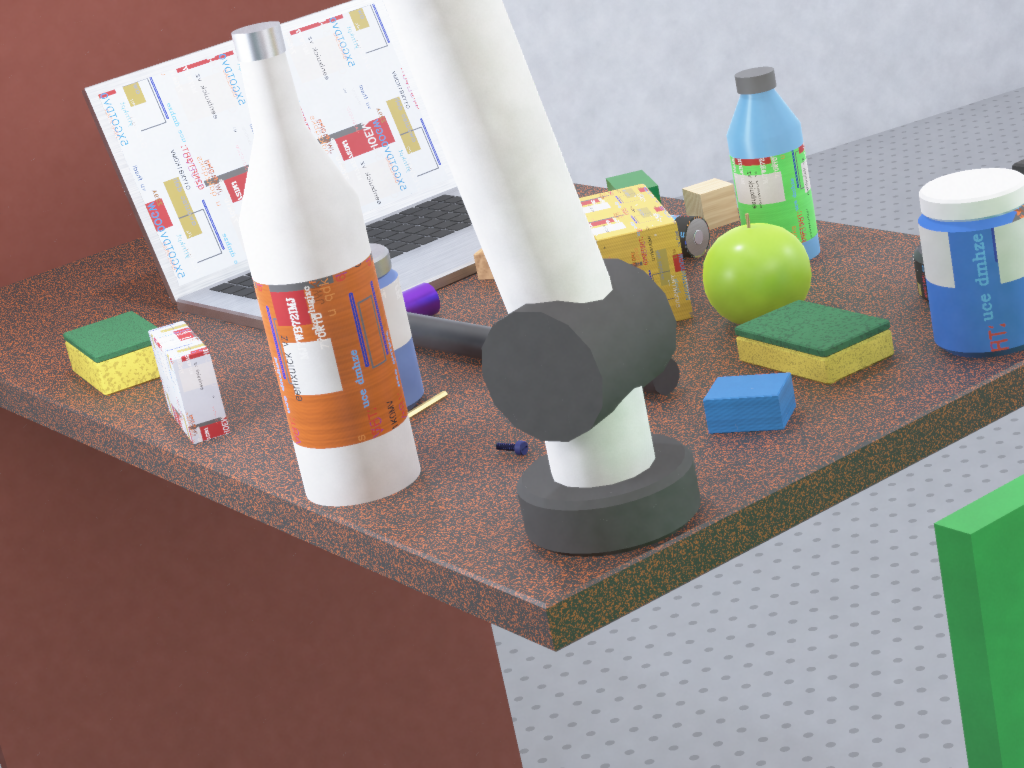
viewer distance to the spot at (x=525, y=77): 4 feet
distance between the bolt located at (x=515, y=447) and the spot at (x=927, y=636): 5 feet
nearer item, the sponge located at (x=113, y=353) vs the jar located at (x=975, y=260): the jar
the bolt located at (x=515, y=447) camera depth: 5 feet
proximity winner the spot at (x=594, y=113) vs the block located at (x=749, y=403): the block located at (x=749, y=403)
the spot at (x=75, y=460) depth estimate: 7 feet
